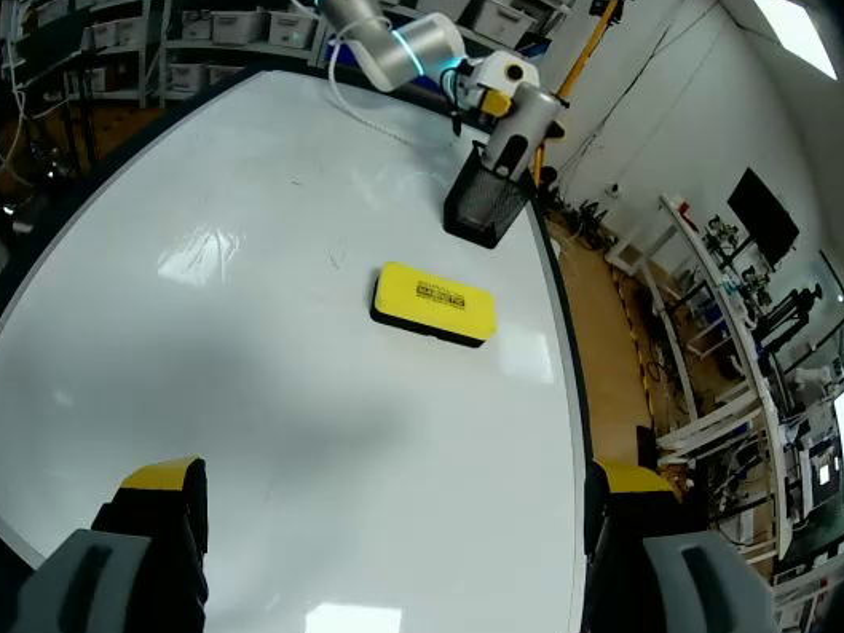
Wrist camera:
40 millimetres wide hole, the yellow rectangular eraser pass or not
A) No B) Yes
Answer:
A)
Tell me how far into the scene the yellow rectangular eraser sits, measured from the camera.
A) 129 millimetres B) 190 millimetres C) 281 millimetres D) 87 millimetres
Answer:
C)
